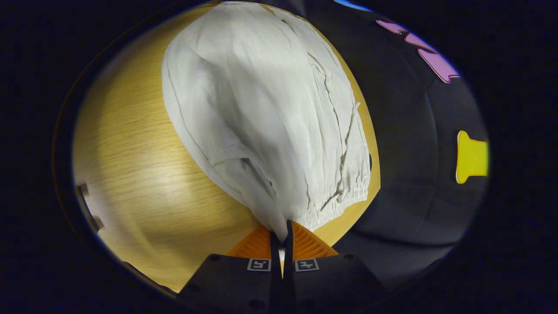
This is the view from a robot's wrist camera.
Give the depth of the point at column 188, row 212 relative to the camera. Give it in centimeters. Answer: ~8.6 cm
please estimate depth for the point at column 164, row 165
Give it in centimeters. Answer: ~7.9 cm
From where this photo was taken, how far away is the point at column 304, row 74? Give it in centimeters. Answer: ~17.0 cm
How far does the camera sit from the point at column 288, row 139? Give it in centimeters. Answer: ~14.3 cm
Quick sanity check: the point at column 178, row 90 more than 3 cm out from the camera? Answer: Yes
